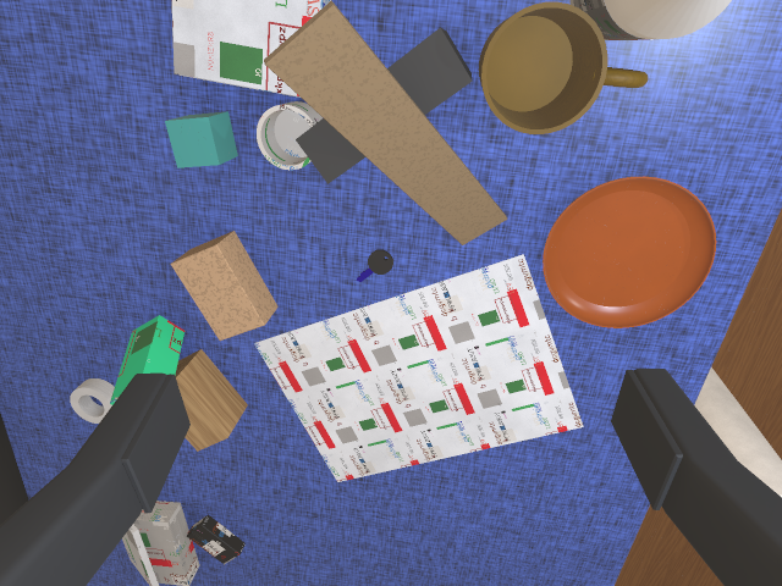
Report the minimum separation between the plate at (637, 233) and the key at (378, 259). roughly 0.136 meters
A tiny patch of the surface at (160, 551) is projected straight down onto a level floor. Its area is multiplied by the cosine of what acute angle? roughly 0 degrees
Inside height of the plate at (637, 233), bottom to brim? roughly 0.014 meters
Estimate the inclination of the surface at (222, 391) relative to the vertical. roughly 0 degrees
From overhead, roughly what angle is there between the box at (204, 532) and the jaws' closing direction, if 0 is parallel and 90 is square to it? roughly 48 degrees
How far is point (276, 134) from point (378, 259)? roughly 0.144 meters
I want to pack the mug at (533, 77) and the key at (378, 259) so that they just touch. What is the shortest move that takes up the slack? roughly 0.159 meters
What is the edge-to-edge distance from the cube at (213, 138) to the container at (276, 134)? roughly 0.035 meters
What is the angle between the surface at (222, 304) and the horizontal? roughly 0 degrees
